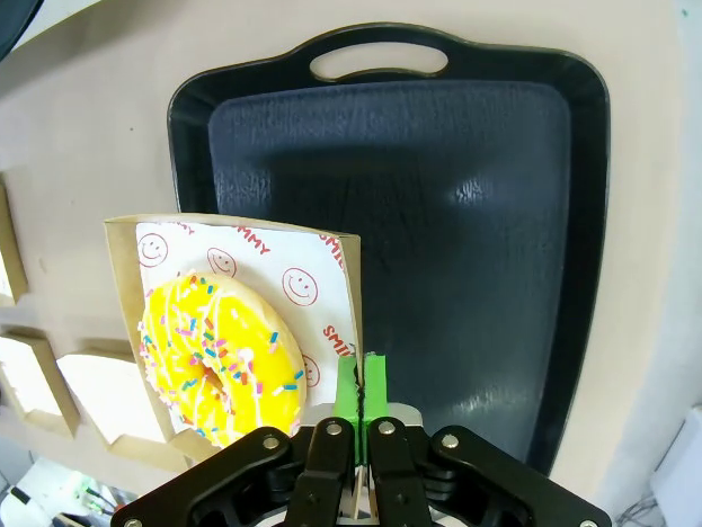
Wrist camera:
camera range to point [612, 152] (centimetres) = 23.5
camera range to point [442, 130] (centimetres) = 24.9
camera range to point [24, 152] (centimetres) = 31.1
